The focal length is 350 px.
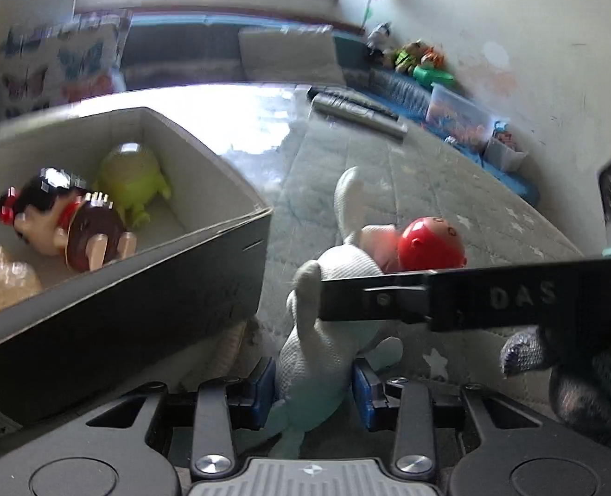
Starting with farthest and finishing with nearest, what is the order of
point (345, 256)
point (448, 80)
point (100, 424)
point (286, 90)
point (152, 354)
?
point (448, 80) > point (286, 90) > point (345, 256) > point (152, 354) > point (100, 424)

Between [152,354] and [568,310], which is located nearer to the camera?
[568,310]

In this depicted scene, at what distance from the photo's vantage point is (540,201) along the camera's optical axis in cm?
164.3

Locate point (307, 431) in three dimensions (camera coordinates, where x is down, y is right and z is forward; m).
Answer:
(0.086, 0.001, 0.146)

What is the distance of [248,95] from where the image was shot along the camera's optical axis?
0.52 m

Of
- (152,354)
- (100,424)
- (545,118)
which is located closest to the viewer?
(100,424)

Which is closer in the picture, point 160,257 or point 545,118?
point 160,257

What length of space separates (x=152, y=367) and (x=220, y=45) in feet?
6.26

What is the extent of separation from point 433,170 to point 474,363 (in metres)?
0.31

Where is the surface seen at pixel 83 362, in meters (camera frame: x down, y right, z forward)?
(0.043, -0.089, 0.110)

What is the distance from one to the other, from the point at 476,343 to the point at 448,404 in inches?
5.92

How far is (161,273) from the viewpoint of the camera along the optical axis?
4.65 inches

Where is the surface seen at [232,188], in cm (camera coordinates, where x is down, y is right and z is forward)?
(-3.0, -3.7, 16.8)

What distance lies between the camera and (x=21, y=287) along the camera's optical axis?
125mm

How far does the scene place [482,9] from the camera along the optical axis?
153.2 centimetres

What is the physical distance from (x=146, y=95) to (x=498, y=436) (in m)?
0.57

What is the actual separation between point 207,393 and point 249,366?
3.15 inches

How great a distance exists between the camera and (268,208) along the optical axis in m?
0.15

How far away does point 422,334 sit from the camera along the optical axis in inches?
8.24

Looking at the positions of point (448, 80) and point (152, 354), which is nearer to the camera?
point (152, 354)

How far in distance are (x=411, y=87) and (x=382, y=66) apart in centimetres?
36.0

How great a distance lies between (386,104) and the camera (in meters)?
1.95

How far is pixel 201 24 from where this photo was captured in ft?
4.86
